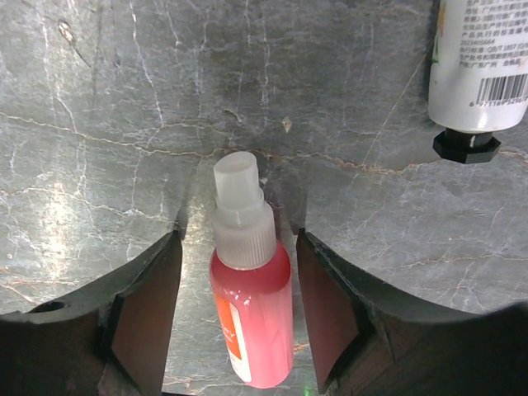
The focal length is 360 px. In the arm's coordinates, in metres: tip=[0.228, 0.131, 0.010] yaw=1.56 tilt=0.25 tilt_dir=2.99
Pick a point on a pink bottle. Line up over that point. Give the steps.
Pink bottle: at (250, 263)
Where the gripper would land: (238, 239)
Gap right in the image ≈ 0.004 m
Gap up in the image ≈ 0.006 m (measured in the arm's xy plane; from this camera angle, the point appears below the landing spot)
Image right, in the arm's axes = (cos(yaw), sin(yaw)) = (cos(1.56), sin(1.56)) = (0.011, 1.000)
Image up, in the arm's axes = (-sin(yaw), cos(yaw)) = (-1.000, 0.011)
Move = gap right × image right + gap up × image up = 0.004 × (0.011, 1.000) + 0.006 × (-1.000, 0.011) = (-0.006, 0.004) m
Target = tip + move = (0.228, 0.131) + (-0.006, 0.004) = (0.222, 0.135) m
Length of the move = √((-0.006)² + 0.004²) = 0.007 m
Lined up before the move (within 0.02 m)? 0.007 < 0.02, so yes
